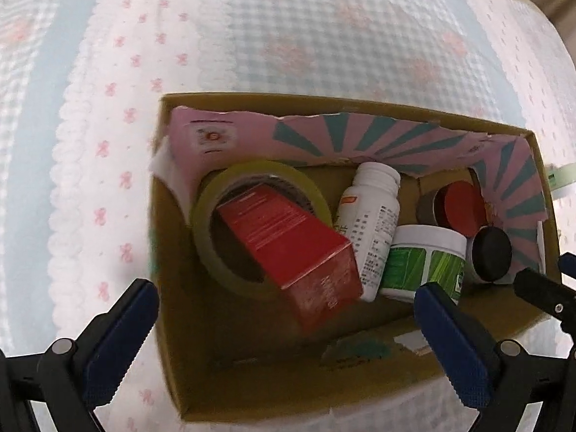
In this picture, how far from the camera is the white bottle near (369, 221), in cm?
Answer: I'd estimate 21.8 centimeters.
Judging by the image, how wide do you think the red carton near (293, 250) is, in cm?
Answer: Approximately 4.1 centimeters.
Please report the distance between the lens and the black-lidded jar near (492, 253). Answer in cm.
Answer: 23.7 centimeters from the camera.
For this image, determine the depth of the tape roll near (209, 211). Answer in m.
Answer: That's 0.201 meters.
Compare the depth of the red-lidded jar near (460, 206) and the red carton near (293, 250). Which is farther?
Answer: The red-lidded jar.
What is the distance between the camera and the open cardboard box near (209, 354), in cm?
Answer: Roughly 19.6 centimeters.
